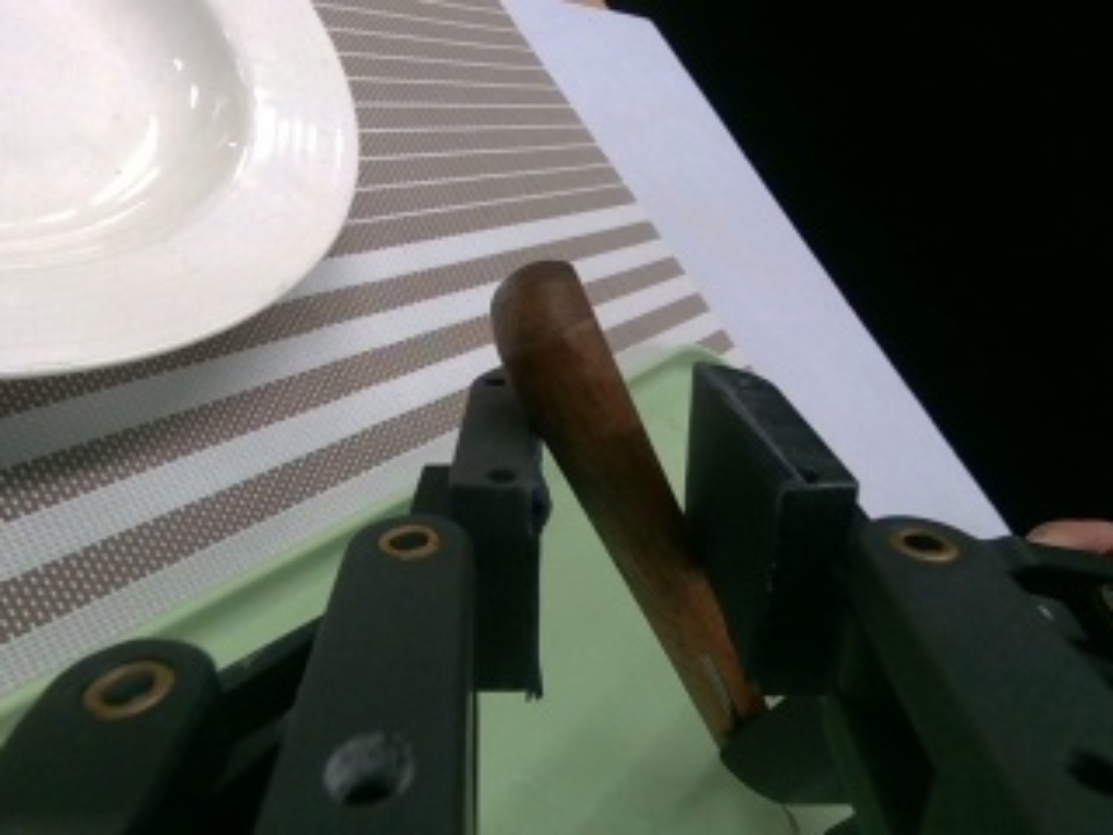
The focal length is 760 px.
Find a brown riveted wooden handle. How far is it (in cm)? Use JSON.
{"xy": [558, 356], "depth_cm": 8.6}
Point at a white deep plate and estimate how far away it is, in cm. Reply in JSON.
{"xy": [81, 158], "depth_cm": 19.7}
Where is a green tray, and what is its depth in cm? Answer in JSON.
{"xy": [596, 756], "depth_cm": 21.6}
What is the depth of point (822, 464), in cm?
7.8
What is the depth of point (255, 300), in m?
0.18
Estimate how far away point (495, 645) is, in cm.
8.0
